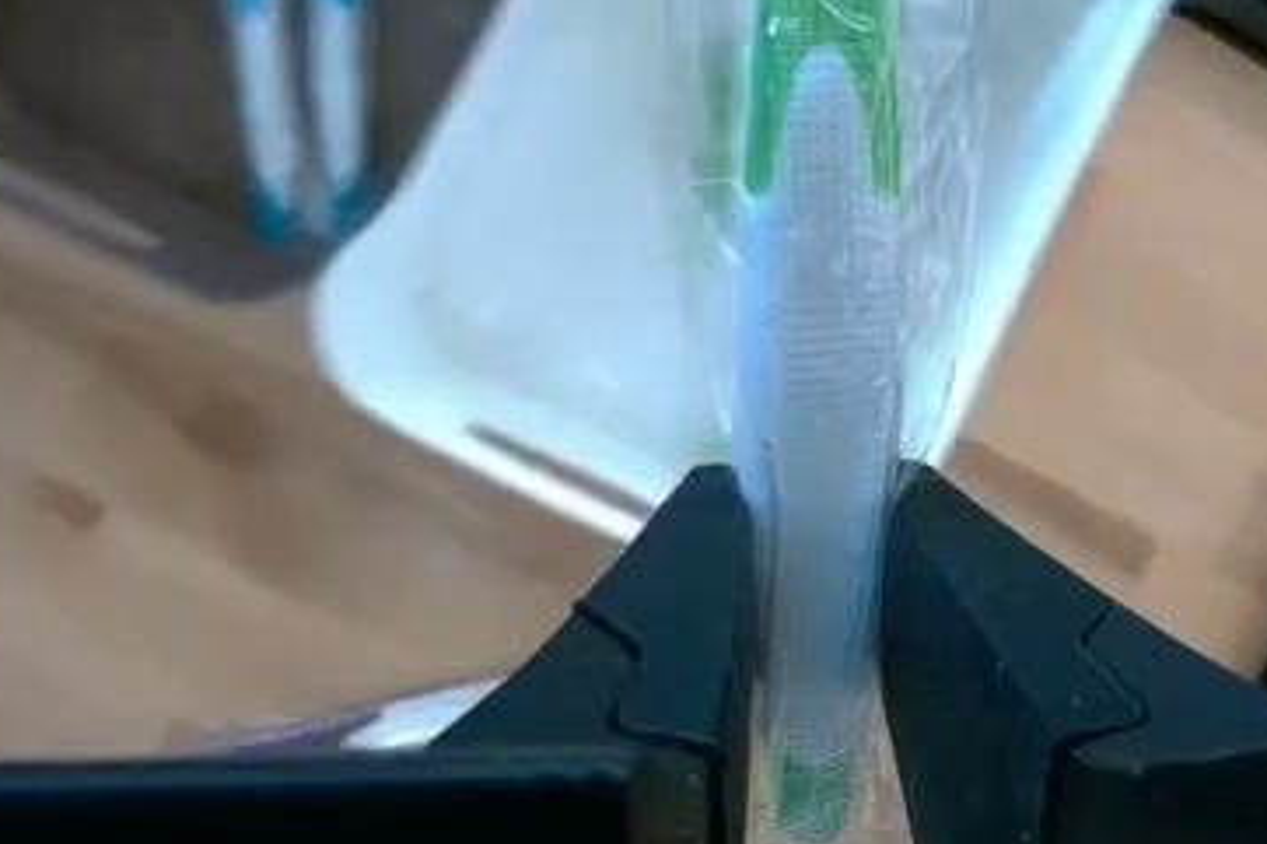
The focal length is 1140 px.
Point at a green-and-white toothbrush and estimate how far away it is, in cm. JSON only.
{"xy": [820, 176], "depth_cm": 9.8}
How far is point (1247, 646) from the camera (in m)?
0.350
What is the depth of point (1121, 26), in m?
0.261
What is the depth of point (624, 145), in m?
0.323
